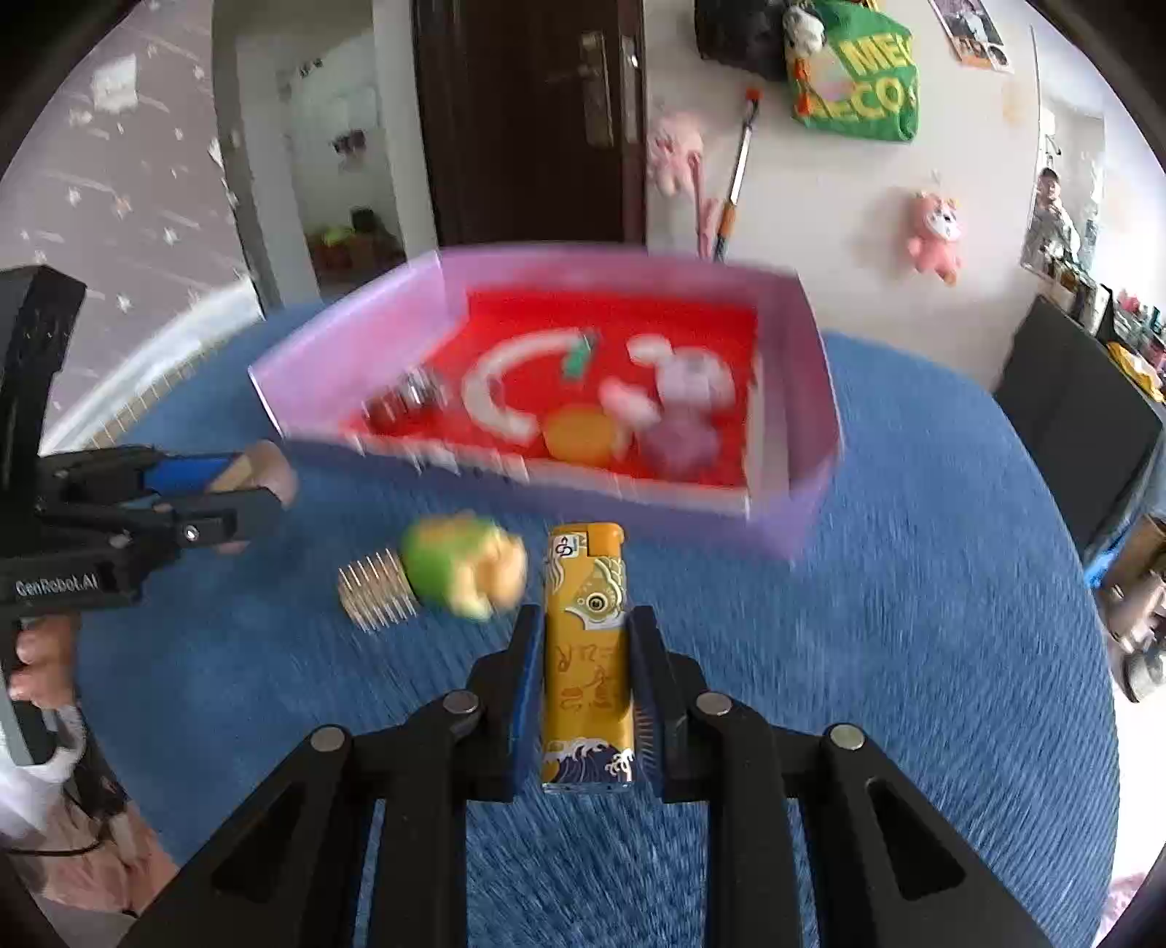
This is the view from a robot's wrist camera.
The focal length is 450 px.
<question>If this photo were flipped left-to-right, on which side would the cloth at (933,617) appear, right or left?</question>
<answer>Left</answer>
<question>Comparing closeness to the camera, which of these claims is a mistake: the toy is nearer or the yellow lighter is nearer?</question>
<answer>The toy is nearer</answer>
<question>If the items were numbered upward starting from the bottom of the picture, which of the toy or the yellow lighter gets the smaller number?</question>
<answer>The yellow lighter</answer>
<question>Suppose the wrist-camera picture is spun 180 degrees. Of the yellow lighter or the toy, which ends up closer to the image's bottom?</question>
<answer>The toy</answer>
